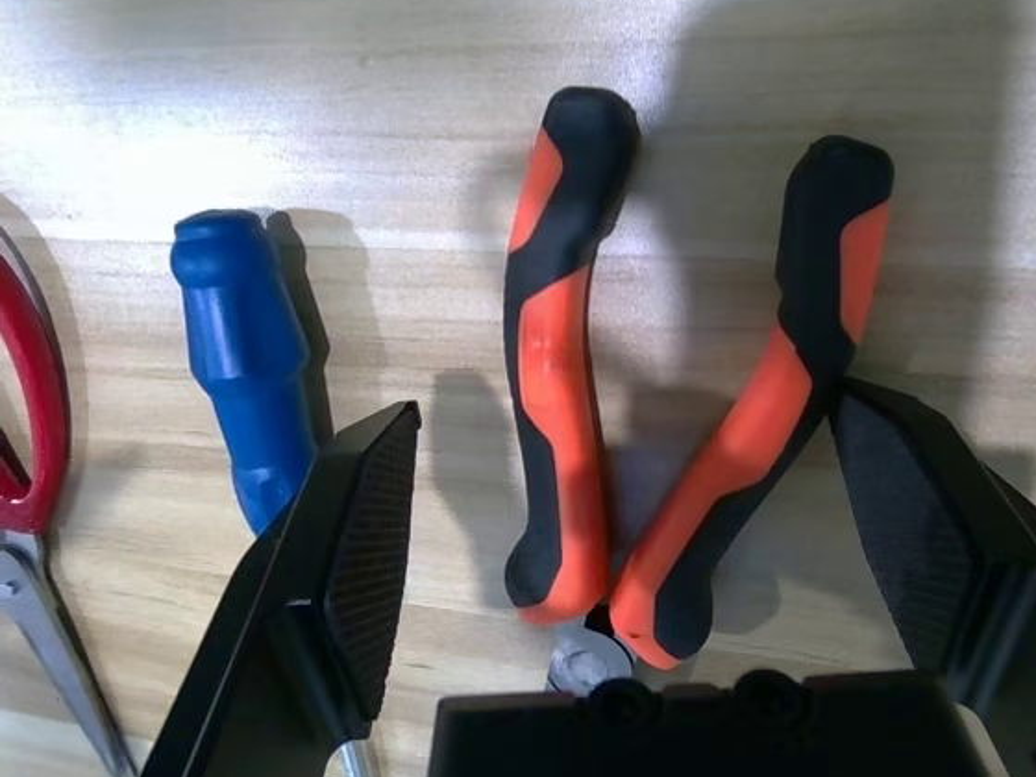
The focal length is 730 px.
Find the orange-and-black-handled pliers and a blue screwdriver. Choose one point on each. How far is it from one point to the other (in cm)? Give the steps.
Orange-and-black-handled pliers: pixel (585, 148), depth ≈ 11.3 cm
Blue screwdriver: pixel (245, 333), depth ≈ 13.4 cm
Gap in the image plane ≈ 6.9 cm
Depth gap = 13.4 − 11.3 = 2.1 cm
Total distance = √(gap in the image plane² + depth gap²) = √(6.9² + 2.1²) = 7.2 cm
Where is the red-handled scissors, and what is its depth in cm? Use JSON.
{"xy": [30, 602], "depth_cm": 19.0}
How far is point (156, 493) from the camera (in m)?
0.176
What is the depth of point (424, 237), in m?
0.137
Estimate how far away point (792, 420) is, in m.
0.120
